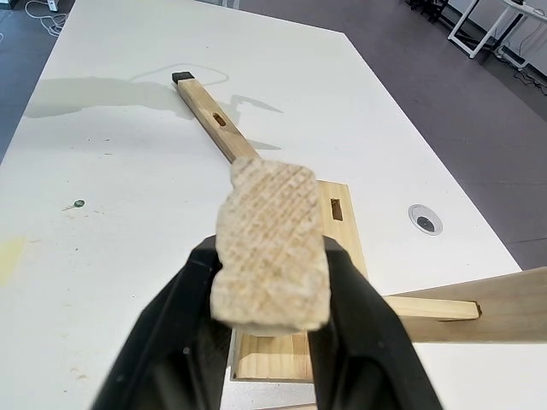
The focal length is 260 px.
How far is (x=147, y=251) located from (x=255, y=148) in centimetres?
21.0

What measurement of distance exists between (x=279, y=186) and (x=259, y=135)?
0.348m

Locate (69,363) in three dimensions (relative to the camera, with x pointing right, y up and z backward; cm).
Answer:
(-15.2, -10.8, -19.3)

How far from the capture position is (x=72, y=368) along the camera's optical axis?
0.629ft

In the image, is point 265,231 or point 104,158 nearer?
point 265,231

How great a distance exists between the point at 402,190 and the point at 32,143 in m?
0.497

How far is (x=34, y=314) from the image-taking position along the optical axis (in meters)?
0.204

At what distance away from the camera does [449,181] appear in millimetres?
456

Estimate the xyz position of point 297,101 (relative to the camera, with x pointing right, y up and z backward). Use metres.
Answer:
(0.046, 0.221, -0.485)

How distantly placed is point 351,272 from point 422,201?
0.409 meters

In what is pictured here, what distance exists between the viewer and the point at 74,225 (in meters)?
0.252

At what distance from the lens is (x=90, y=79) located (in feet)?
1.248

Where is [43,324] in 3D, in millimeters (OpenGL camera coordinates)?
(-180, -83, -202)

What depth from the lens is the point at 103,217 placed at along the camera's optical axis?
264mm

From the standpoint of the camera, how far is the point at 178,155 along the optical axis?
1.104ft

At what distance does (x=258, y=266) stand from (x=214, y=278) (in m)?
0.012

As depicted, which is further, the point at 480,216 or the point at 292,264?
the point at 480,216

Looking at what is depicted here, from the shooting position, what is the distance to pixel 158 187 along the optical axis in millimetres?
301

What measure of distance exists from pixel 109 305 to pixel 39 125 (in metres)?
0.252

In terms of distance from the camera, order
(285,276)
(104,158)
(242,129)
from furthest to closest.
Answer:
(242,129) → (104,158) → (285,276)

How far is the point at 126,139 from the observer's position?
1.084 feet

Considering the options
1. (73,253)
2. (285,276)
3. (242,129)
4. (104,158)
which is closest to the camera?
(285,276)

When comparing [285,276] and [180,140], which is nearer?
[285,276]
